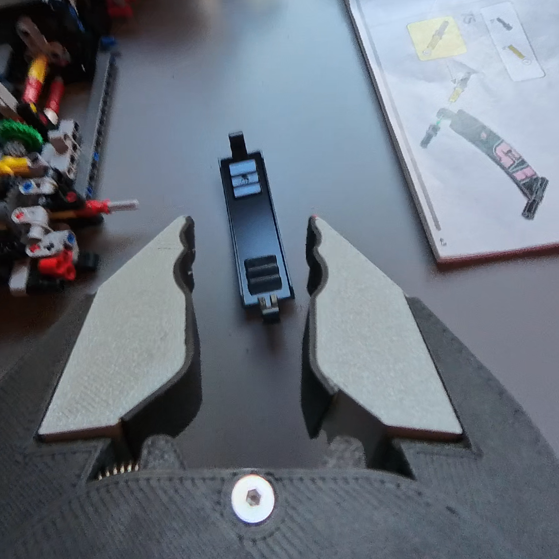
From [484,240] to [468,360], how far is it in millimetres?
105

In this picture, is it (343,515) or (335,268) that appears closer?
(343,515)

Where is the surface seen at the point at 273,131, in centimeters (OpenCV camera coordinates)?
(-0.4, -8.5, 19.6)

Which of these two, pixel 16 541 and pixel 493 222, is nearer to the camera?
pixel 16 541

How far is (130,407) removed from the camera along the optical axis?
65 millimetres

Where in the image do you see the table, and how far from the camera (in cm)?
[286, 49], 21.6 cm

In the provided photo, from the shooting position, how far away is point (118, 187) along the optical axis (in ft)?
0.624

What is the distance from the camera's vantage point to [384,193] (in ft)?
0.589

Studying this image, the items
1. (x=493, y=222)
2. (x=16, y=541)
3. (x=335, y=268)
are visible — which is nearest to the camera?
(x=16, y=541)

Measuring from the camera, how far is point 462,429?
2.68 inches

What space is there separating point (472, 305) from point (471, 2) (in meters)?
0.184

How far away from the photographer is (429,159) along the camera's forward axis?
18.0 cm

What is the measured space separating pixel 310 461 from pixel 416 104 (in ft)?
0.594

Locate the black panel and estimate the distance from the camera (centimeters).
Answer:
[257,229], 17.4 centimeters

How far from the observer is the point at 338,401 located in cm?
7.1

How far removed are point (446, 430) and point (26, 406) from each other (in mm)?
76

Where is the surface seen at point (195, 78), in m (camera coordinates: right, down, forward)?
(-0.054, -0.129, 0.213)

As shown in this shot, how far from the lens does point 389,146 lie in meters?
0.188

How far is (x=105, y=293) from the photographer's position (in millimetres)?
90
